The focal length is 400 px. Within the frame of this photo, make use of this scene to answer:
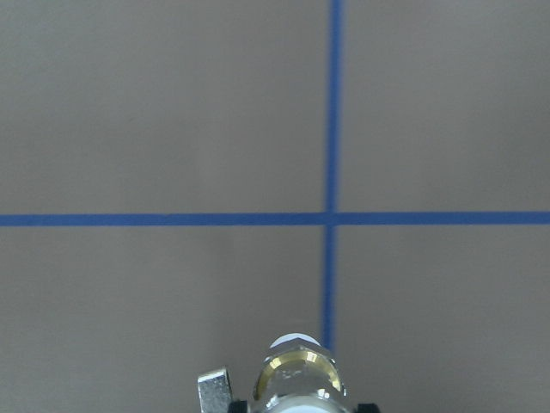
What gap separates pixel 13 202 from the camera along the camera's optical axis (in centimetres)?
32.8

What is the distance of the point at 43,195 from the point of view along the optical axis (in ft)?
1.071

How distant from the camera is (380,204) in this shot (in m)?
0.312

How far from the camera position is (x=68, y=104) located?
32.6 cm

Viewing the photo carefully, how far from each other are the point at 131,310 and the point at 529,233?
315 mm

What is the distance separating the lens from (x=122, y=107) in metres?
0.323

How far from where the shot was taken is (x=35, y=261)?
327mm

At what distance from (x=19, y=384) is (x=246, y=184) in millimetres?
252

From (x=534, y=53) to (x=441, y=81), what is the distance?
0.071 meters

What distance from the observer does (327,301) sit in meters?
0.313

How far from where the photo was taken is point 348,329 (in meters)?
0.313

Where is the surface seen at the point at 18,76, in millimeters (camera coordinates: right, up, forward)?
(-211, 109, 326)

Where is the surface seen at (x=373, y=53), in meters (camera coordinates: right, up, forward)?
(0.077, 0.120, 0.311)

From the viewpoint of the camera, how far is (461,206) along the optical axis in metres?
0.306

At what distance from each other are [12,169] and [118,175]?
9.0 cm

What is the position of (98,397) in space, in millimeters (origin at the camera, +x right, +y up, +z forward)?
(-144, -155, 325)

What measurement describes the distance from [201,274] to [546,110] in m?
0.293

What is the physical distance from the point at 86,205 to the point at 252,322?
0.164 meters
